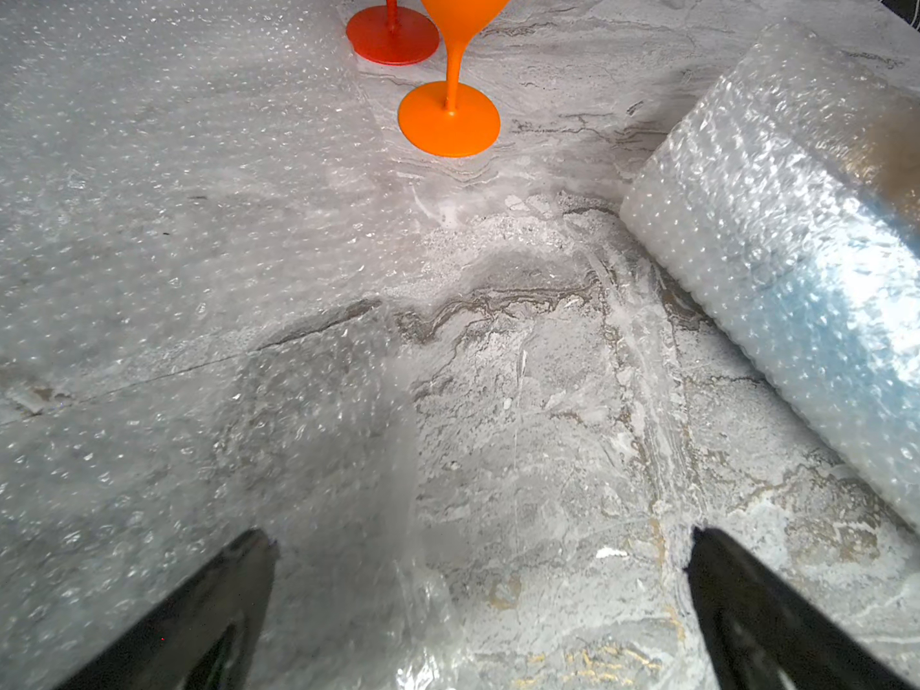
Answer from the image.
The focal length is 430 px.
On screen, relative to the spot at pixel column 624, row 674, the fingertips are higher.
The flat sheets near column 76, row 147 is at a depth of 26 cm.
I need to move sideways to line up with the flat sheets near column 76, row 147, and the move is 25 cm left.
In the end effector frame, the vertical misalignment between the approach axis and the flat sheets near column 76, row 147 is 6 cm up.
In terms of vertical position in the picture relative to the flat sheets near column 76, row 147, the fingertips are further down.
